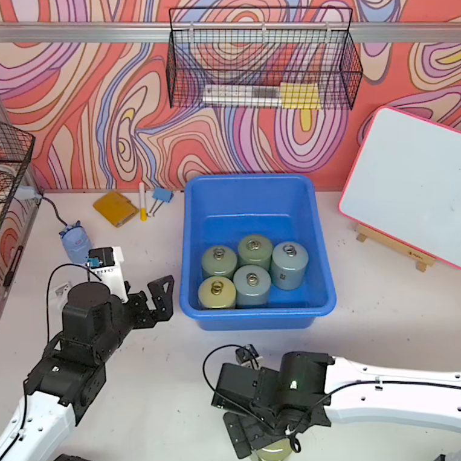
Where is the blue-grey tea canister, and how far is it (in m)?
(252, 283), 0.927 m
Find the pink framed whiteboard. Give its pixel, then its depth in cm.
(452, 206), 97.0 cm
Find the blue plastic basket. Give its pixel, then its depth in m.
(218, 210), 1.148 m
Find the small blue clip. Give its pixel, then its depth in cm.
(161, 194), 121.4 cm
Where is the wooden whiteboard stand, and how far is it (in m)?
(364, 233), 1.080 m
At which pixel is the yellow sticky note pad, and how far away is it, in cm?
(117, 209), 117.5 cm
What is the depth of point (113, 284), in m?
0.70
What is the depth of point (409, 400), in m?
0.46
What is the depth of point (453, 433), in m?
0.45
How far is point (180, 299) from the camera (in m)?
0.87
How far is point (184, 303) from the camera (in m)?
0.87
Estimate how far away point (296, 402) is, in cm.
50.2
